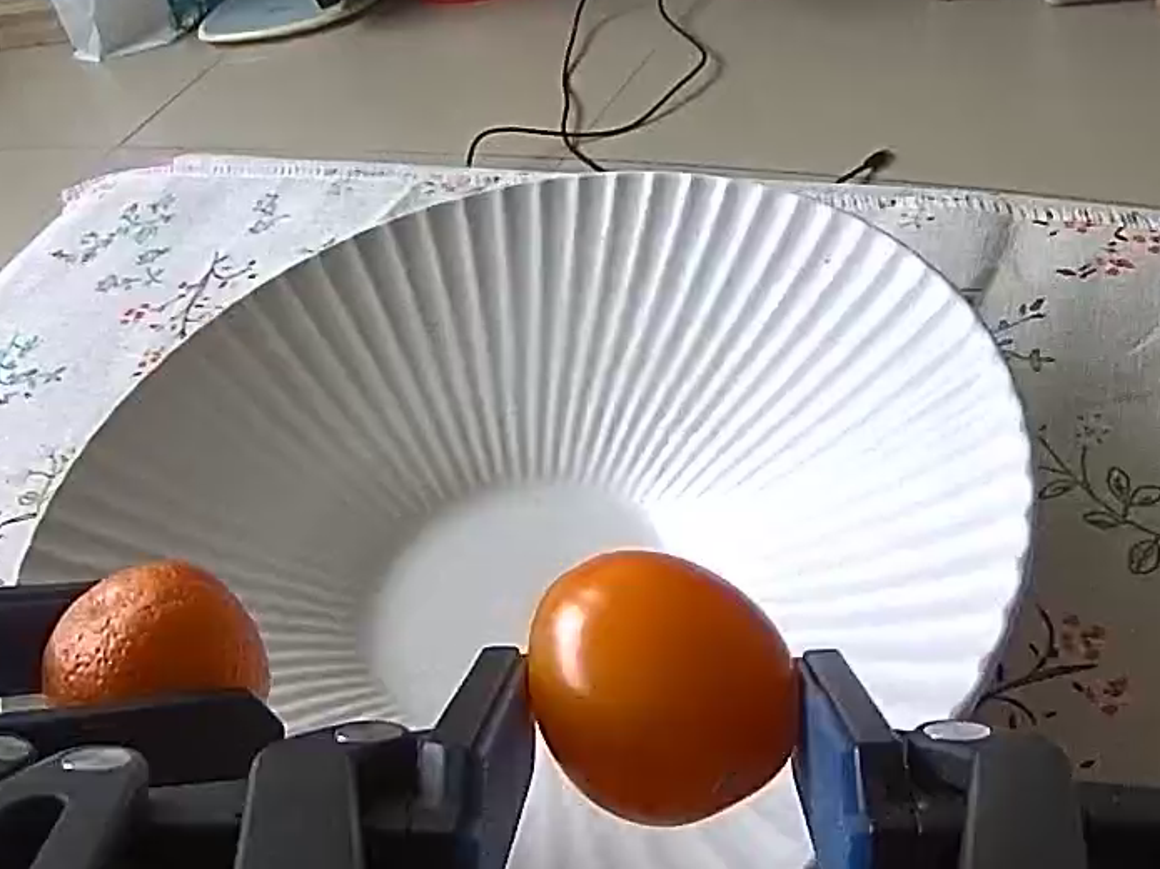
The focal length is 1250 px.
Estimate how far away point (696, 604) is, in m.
0.140
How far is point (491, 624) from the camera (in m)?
0.257
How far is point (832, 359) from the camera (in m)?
0.260
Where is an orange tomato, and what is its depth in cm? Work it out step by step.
Position in the image: (665, 691)
Endpoints: (594, 558), (725, 806)
Size in pixels = sqrt((725 - 594)^2 + (806 - 558)^2) = 280 px
Real size ≈ 3.3 cm
Depth = focal length * real size / size in pixels = 1250 * 3.3 / 280 = 14.7 cm
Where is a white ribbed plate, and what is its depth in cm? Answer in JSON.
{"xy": [488, 391], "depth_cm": 29.3}
